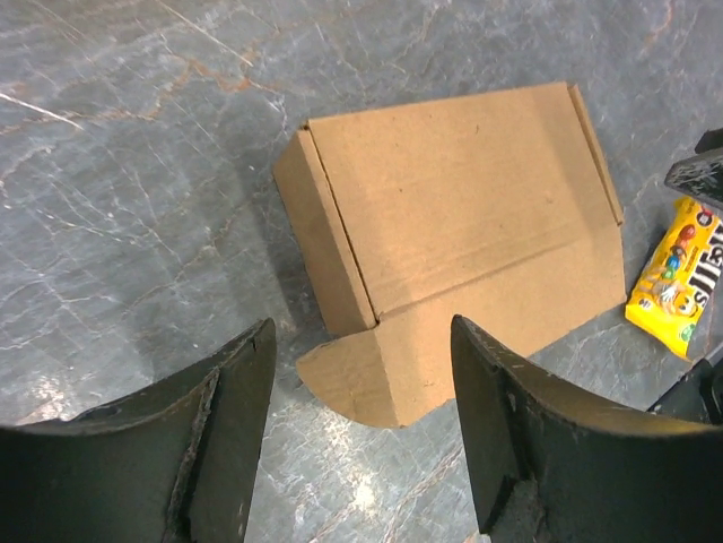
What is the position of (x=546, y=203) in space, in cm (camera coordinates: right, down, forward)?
(9.6, -3.8, 23.9)

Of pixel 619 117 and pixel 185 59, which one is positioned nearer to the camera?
pixel 185 59

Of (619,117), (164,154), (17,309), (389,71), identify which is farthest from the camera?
(619,117)

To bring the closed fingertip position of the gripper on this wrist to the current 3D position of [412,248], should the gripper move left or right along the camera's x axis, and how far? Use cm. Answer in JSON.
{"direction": "right", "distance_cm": 2.2}

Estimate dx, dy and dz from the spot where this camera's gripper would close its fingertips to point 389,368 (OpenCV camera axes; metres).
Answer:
(0.011, 0.021, 0.039)

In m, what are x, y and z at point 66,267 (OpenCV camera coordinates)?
(-0.128, -0.002, 0.185)

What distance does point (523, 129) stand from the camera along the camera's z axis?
0.241 m

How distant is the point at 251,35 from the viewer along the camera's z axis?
0.775 ft

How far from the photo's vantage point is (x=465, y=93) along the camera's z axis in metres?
0.297

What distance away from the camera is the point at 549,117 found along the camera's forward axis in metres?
0.252

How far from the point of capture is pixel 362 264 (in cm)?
18.6

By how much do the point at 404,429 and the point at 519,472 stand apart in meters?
0.170

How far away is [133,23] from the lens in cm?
21.1

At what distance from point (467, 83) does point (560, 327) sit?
17.3cm

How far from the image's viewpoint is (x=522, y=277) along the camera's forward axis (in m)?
0.225

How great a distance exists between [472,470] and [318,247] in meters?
0.118

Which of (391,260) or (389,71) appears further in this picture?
(389,71)

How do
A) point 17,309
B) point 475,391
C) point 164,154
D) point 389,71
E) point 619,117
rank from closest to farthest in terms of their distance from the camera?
point 475,391
point 17,309
point 164,154
point 389,71
point 619,117

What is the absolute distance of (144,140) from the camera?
20.5cm

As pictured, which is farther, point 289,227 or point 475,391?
point 289,227

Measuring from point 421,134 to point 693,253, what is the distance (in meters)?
0.271

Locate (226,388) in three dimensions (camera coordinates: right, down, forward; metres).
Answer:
(-0.031, 0.025, 0.096)

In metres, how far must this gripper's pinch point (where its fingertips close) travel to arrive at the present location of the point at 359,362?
0.042

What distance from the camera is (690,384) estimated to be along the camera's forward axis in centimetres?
35.8

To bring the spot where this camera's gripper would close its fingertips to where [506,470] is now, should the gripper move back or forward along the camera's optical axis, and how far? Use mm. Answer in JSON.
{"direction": "back", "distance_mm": 62}

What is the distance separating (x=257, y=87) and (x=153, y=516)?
0.215 meters

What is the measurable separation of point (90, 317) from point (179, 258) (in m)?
0.043
